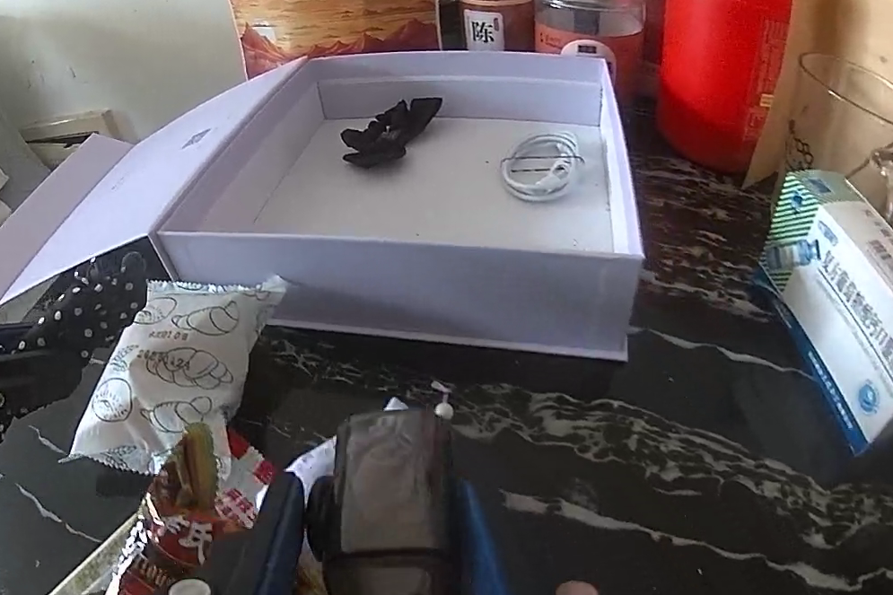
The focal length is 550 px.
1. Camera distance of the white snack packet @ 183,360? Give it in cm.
22.6
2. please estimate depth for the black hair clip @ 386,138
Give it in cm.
36.2
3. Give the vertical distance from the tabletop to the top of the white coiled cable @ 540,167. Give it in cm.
2.2
